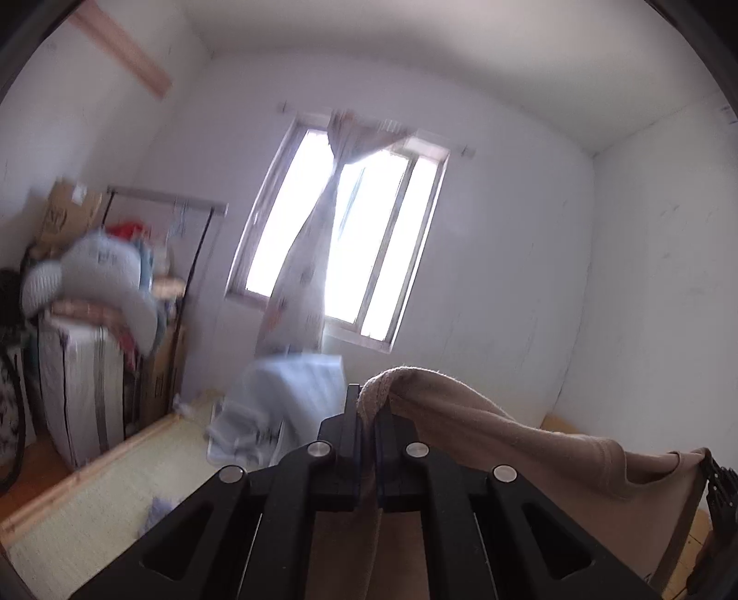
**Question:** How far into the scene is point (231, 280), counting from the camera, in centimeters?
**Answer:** approx. 146.3 cm

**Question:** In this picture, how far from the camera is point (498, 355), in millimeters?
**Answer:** approx. 1465 mm

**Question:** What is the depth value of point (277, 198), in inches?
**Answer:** approx. 58.7 in

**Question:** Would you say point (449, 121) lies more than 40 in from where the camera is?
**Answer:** yes

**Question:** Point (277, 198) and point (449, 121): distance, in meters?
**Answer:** approx. 1.175 m

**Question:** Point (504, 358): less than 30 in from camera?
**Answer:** no

